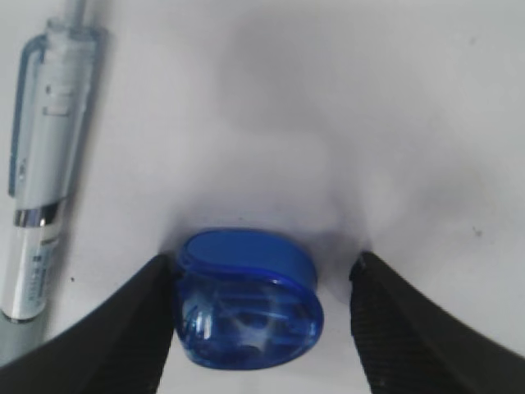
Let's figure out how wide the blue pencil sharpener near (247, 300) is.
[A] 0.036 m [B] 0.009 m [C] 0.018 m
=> A
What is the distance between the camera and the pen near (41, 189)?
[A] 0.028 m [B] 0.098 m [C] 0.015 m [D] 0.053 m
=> B
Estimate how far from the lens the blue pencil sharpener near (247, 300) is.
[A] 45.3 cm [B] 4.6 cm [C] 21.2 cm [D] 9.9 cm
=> D
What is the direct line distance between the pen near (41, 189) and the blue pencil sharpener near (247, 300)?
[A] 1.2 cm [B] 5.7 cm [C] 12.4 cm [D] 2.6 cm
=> B
